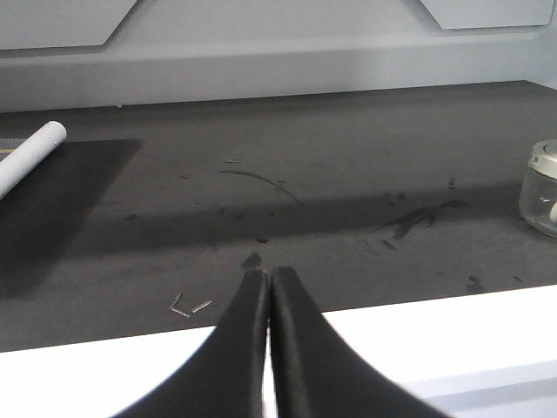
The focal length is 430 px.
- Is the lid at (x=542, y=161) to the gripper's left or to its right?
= right
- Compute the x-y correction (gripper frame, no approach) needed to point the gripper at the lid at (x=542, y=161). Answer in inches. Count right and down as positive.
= [10.5, 2.2]
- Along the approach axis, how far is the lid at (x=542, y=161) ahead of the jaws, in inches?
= 11.5
